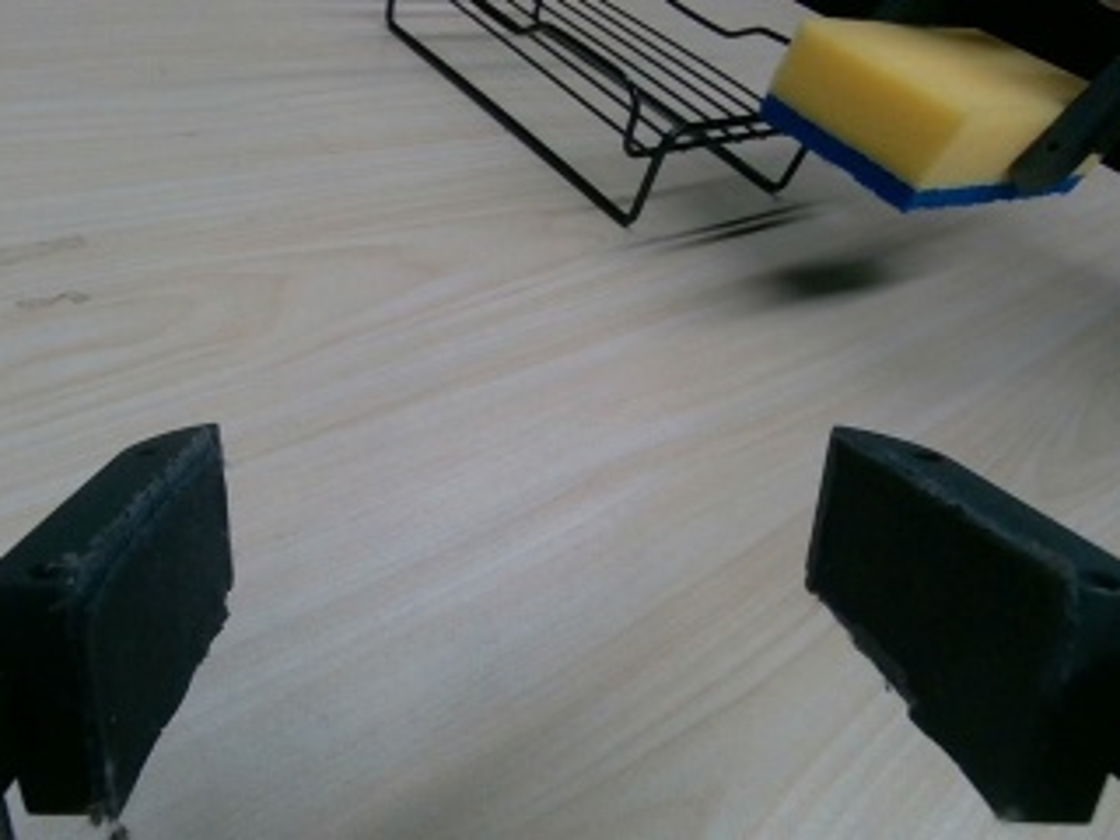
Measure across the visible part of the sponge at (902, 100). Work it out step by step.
True size ~ 7.7 cm
Edge pixels: (792, 47), (1016, 155)
Size in pixels = sqrt((1016 - 792)**2 + (155 - 47)**2) = 249 px
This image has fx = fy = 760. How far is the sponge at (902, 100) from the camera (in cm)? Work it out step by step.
Depth = focal length * true size / size in pixels = 760 * 7.7 / 249 = 23.5 cm
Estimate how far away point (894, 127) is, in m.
0.228
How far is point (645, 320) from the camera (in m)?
0.274
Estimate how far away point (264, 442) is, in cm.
20.1
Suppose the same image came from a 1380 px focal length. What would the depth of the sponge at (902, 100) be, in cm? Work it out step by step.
Depth = focal length * true size / size in pixels = 1380 * 7.7 / 249 = 42.7 cm
